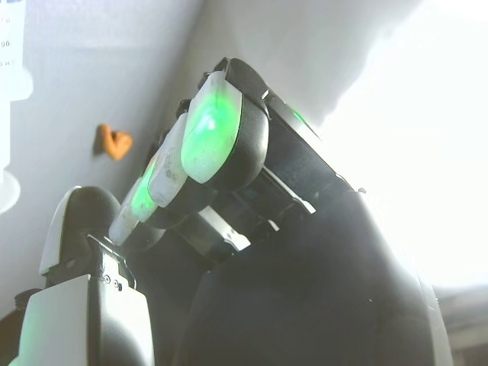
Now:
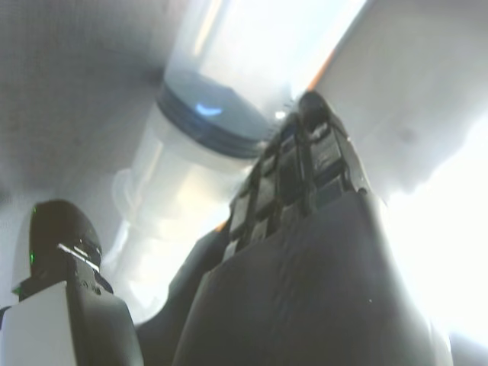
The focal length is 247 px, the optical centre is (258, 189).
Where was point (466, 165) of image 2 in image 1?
[368, 94]
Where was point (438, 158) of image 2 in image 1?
[343, 88]
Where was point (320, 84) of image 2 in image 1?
[220, 5]
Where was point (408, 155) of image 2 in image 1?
[314, 86]
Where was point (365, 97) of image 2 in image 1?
[266, 20]
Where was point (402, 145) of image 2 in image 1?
[308, 74]
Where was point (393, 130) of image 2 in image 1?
[297, 58]
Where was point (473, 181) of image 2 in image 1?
[377, 111]
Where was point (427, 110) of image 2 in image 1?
[327, 34]
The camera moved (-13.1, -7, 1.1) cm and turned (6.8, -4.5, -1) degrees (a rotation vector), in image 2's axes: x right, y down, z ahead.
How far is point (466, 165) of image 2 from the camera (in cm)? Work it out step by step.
Match in image 1: (368, 94)
Lens distortion: small
With the camera's turn undone = (368, 94) rotated by (-6.8, 4.5, 1) degrees = (389, 125)
Disparity in x = 389 − 466 = -77 px
Pixels from centre = 389 − 258 = 131 px
Depth = (focal length × move right − pixels from centre × move ahead) / disparity = (247 × (-13.1) − 131 × 1.1) / (-77) = (-3235.7 − 144.1) / (-77) = -3379.8 / (-77) = 43.9 cm
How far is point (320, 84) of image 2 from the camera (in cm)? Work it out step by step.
Match in image 1: (220, 5)
Lens distortion: small
With the camera's turn undone = (220, 5) rotated by (-6.8, 4.5, 1) degrees = (244, 48)
Disparity in x = 244 − 320 = -76 px
Pixels from centre = 244 − 258 = -14 px
Depth = (focal length × move right − pixels from centre × move ahead) / disparity = (247 × (-13.1) − (-14) × 1.1) / (-76) = (-3235.7 − (-15.4)) / (-76) = -3220.3 / (-76) = 42.4 cm
